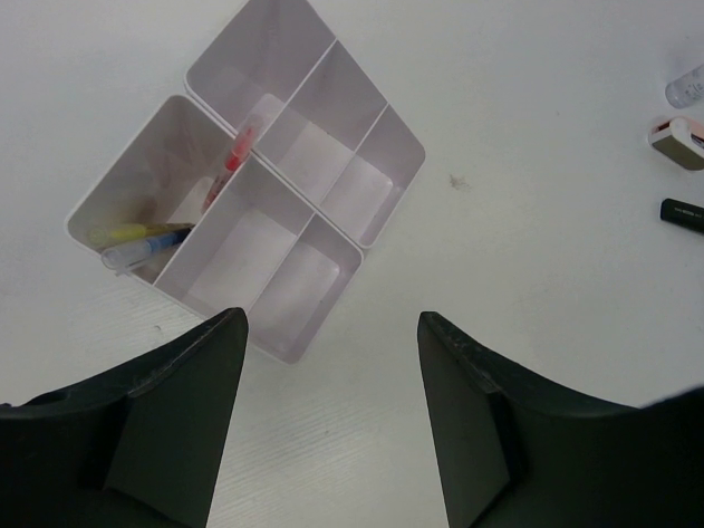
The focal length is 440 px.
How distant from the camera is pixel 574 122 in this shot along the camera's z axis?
0.450m

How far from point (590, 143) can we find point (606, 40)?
122 millimetres

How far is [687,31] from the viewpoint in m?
0.500

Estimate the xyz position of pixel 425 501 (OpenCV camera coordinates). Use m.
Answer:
(0.063, 0.202, 0.366)

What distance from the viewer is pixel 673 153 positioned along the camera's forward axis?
0.463 metres

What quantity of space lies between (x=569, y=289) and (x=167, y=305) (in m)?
0.366

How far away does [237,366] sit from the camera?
0.140m

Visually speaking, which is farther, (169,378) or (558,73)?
(558,73)

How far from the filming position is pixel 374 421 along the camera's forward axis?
0.365 meters

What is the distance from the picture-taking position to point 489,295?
403 millimetres

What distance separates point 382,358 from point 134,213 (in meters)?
0.222

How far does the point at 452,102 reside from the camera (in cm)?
42.0

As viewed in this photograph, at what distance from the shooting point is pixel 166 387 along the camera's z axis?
0.282ft

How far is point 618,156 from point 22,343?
0.568 meters

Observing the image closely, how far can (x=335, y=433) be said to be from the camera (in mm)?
357

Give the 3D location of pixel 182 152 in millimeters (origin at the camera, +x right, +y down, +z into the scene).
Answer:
(-110, -72, 280)

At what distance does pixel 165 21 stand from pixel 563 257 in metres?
0.420

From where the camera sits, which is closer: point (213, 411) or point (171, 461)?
point (171, 461)

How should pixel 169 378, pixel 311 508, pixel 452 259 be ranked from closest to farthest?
pixel 169 378
pixel 311 508
pixel 452 259

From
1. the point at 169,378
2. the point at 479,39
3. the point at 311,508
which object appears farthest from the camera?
the point at 479,39

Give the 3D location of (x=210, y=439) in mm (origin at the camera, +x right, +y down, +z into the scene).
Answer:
(-37, 46, 113)

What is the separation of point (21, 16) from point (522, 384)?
0.447 m

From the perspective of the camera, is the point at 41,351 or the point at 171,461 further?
the point at 41,351
